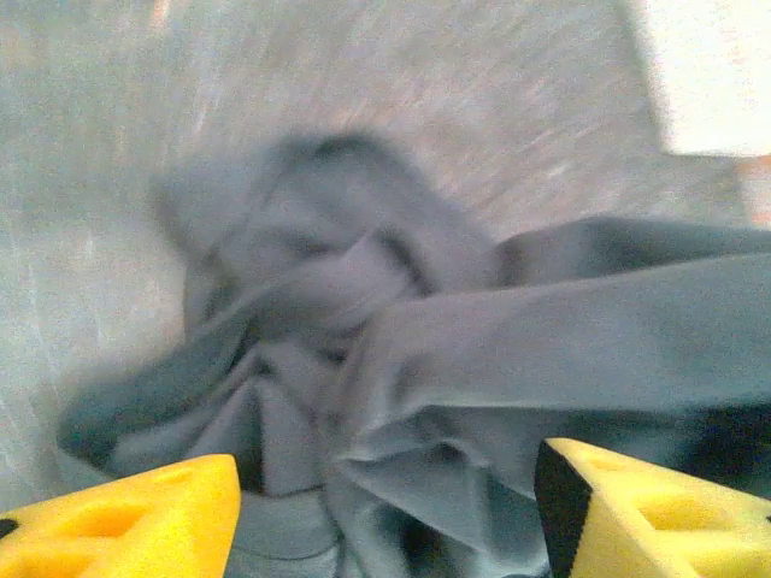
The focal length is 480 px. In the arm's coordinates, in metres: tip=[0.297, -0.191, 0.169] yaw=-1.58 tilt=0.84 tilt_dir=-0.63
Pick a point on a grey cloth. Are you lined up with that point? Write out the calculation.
Grey cloth: at (381, 360)
Going straight down, the gripper lands at: (238, 427)
Offset right in the picture ≈ 0.025 m
Offset up in the picture ≈ 0.023 m
Picture right, in the arm's axes = (cos(yaw), sin(yaw)) = (cos(-1.58), sin(-1.58)) = (-0.009, -1.000)
Picture up, in the arm's axes = (-sin(yaw), cos(yaw)) = (1.000, -0.009)
Move = offset right × picture right + offset up × picture up = 0.025 × (-0.009, -1.000) + 0.023 × (1.000, -0.009) = (0.023, -0.025) m
New position = tip + move = (0.297, -0.191) + (0.023, -0.025) = (0.320, -0.216) m
Length of the move = √(0.023² + (-0.025)²) = 0.034 m
Lined up (within 0.02 m)? 0.034 ≥ 0.02, so no
